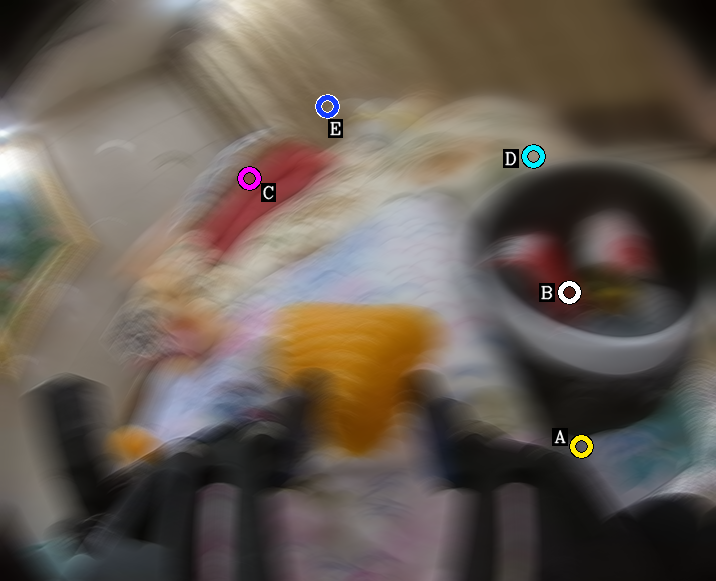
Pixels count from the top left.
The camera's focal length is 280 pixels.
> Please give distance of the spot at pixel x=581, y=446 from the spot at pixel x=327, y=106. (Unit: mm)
1745
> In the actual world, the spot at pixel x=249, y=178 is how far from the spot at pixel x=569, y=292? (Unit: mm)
1019
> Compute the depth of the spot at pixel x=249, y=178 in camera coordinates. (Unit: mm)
871
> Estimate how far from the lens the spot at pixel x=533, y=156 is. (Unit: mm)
299
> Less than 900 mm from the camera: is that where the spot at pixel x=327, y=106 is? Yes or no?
No.
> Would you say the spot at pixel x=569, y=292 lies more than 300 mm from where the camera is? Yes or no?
No.
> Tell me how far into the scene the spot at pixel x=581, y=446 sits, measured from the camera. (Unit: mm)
127
